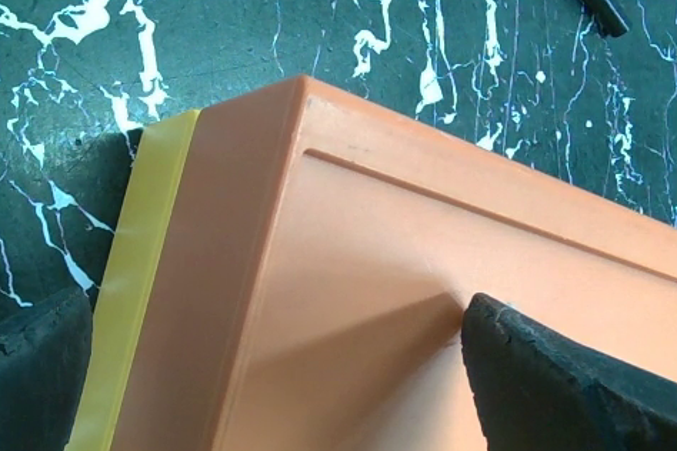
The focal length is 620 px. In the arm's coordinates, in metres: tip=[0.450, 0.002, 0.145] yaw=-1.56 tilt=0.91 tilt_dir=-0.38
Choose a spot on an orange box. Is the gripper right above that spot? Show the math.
Orange box: pixel (490, 264)
Where the gripper would land: (274, 300)
Gap right in the picture ≈ 0.048 m
Gap up in the picture ≈ 0.008 m
Picture right, in the arm's axes = (cos(yaw), sin(yaw)) = (cos(-1.56), sin(-1.56)) = (0.011, -1.000)
Picture up, in the arm's axes = (-sin(yaw), cos(yaw)) = (1.000, 0.011)
Move = gap right × picture right + gap up × picture up = 0.048 × (0.011, -1.000) + 0.008 × (1.000, 0.011) = (0.009, -0.048) m
Target = tip + move = (0.450, 0.002) + (0.009, -0.048) = (0.459, -0.046) m
Distance to move = √(0.009² + (-0.048)²) = 0.049 m
Lined up (within 0.02 m)? 0.049 ≥ 0.02, so no
